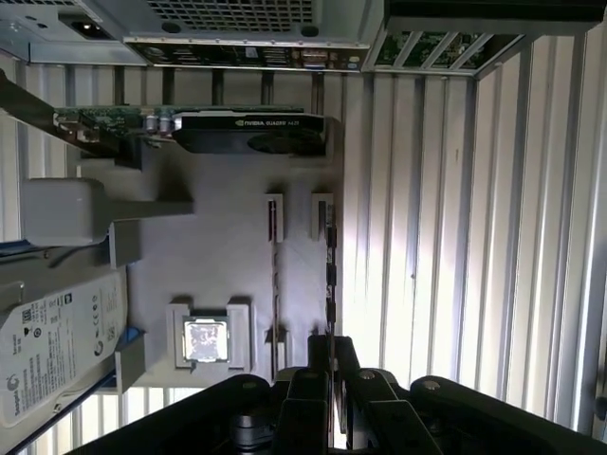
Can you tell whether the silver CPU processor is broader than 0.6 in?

yes

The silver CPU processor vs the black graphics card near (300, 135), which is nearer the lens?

the black graphics card

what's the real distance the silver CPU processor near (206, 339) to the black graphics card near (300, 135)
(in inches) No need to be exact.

7 in

